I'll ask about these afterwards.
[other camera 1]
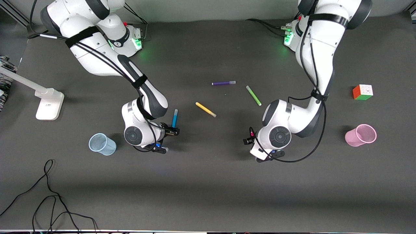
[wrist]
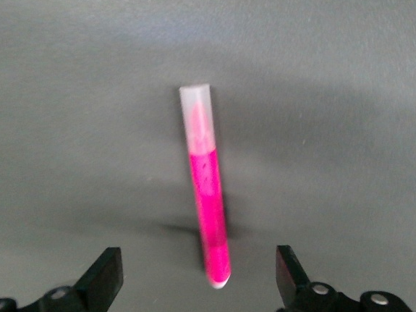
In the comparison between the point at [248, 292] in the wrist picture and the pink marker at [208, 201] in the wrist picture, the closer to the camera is the pink marker at [208, 201] in the wrist picture.
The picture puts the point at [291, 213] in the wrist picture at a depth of 17.7 cm.
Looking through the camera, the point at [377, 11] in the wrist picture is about 13.4 cm away.
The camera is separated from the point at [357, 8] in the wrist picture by 13.4 cm.
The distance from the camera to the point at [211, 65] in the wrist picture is 14.8 cm.
